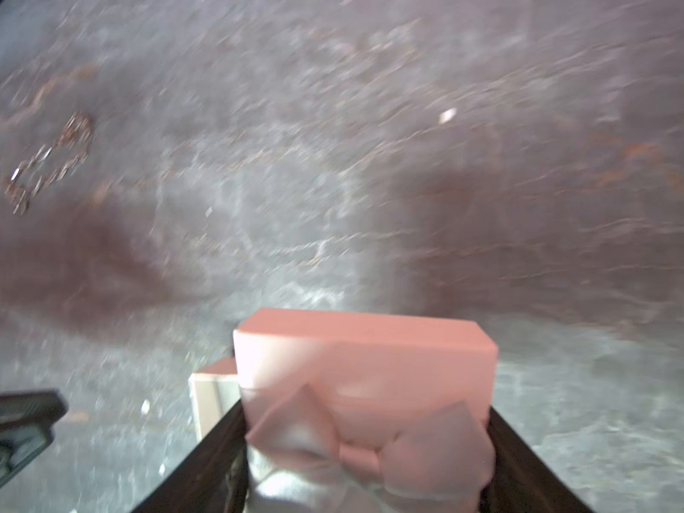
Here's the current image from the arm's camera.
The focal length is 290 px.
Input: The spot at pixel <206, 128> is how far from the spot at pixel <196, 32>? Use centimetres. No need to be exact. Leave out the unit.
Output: 7
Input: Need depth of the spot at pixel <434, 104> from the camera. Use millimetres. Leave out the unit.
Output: 166
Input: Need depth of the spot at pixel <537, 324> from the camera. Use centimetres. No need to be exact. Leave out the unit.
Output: 15
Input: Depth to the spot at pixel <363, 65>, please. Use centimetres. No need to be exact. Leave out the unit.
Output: 18
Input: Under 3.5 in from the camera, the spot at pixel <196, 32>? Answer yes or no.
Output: no
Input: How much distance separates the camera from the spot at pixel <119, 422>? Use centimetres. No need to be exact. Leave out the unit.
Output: 24
